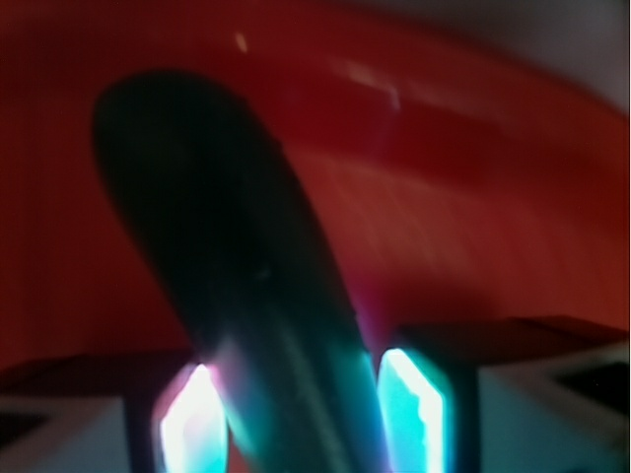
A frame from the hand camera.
Input: Let me know whether point (52, 90) is farther from the camera than 48 millimetres. Reply YES or NO.
Output: YES
Input: Distance of point (88, 198) from the lens? A rough figure will do. Write numbers in words.
Output: Seventy-nine millimetres
Input: Give the depth of point (53, 179) relative to the camera. A rough figure will do. Write numbers in words.
Output: Seventy-seven millimetres
Input: Please estimate how far point (91, 231) lies from point (83, 126). A rough figure will do. Write numbers in words.
Output: Twenty-six millimetres
Input: Range to point (134, 267)? A rough figure will do. Write numbers in words.
Output: Eighty-two millimetres
Input: distance from camera to point (91, 231)? A rough figure will do. Write numbers in words.
Output: Eighty millimetres
Input: Calculate the distance from point (134, 267) to point (88, 198). A rough figure will do. Write numbers in words.
Output: Twenty-one millimetres
